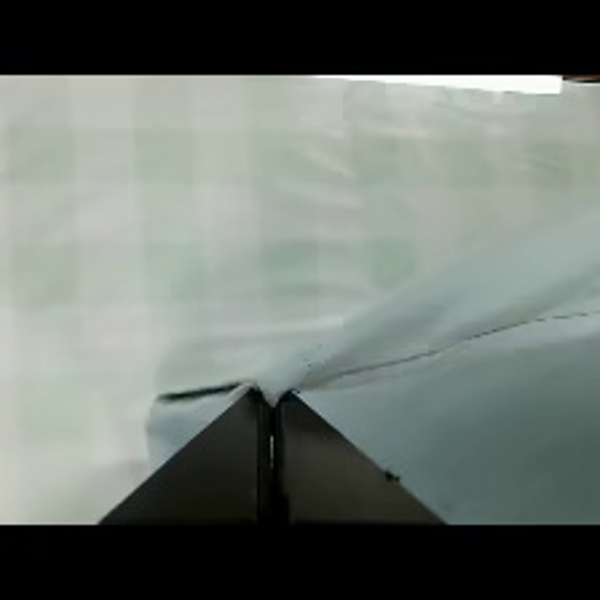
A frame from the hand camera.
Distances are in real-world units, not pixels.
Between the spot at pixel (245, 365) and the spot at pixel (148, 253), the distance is 0.10 metres.
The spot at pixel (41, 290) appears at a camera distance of 0.39 metres.
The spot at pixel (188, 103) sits 0.44 metres from the camera.
